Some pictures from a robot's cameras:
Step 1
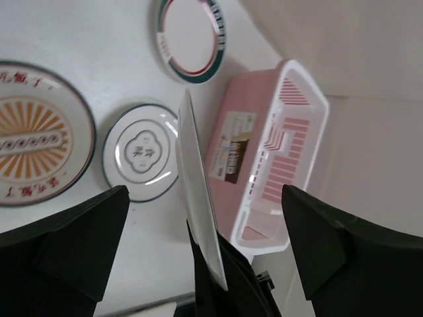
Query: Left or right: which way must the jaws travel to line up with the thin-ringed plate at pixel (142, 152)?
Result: Left
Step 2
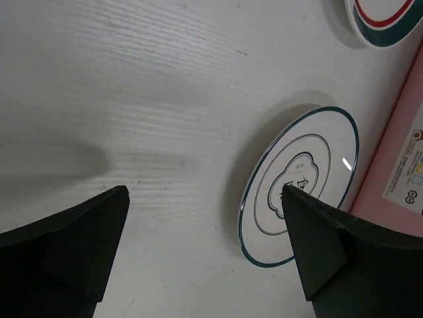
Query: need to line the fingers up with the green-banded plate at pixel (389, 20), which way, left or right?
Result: Right
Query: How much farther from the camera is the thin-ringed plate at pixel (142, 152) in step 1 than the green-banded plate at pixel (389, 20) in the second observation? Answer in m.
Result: 0.214 m
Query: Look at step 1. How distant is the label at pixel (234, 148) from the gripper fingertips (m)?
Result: Roughly 0.393 m
